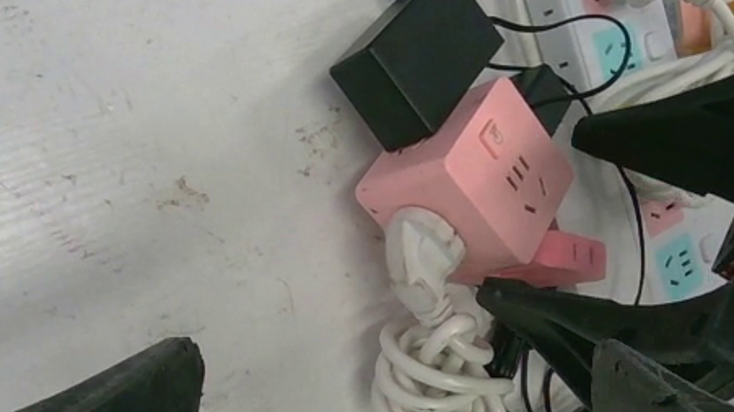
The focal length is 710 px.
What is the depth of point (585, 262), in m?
0.319
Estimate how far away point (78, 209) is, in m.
0.275
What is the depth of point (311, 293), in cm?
32.6
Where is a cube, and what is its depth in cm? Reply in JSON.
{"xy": [472, 191], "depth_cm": 27.4}
